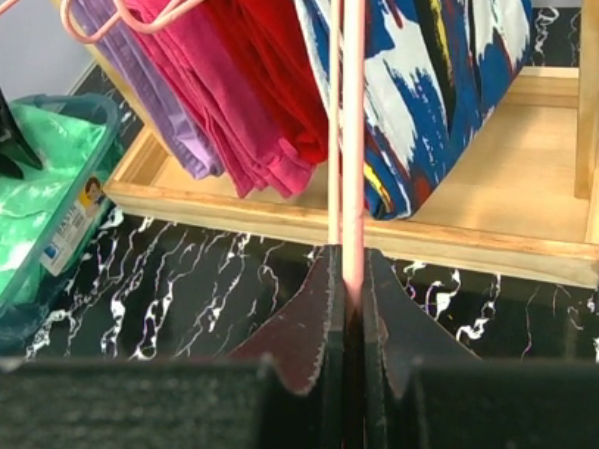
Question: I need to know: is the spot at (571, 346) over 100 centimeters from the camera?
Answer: Nope

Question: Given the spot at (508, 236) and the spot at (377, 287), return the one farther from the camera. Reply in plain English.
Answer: The spot at (508, 236), I'd say.

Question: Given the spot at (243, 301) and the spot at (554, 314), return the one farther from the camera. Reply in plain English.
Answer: It would be the spot at (243, 301).

